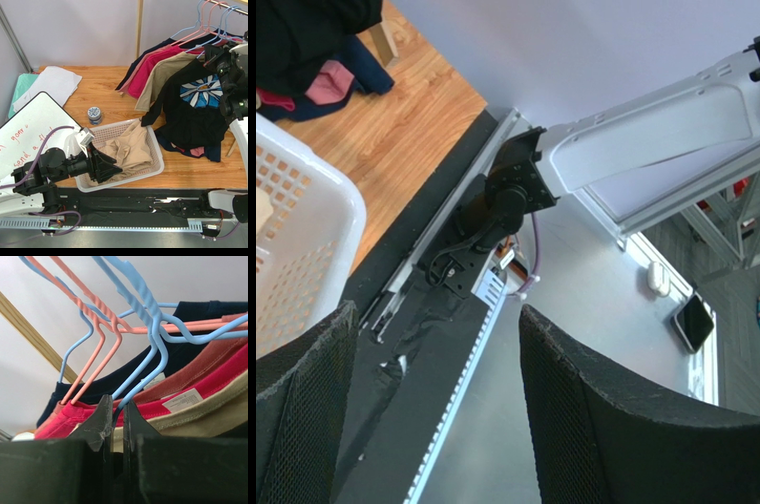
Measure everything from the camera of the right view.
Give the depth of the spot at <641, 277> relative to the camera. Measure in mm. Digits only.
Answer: 845
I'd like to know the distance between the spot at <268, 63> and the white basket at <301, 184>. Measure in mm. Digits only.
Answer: 171
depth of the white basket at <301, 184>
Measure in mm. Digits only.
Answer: 342
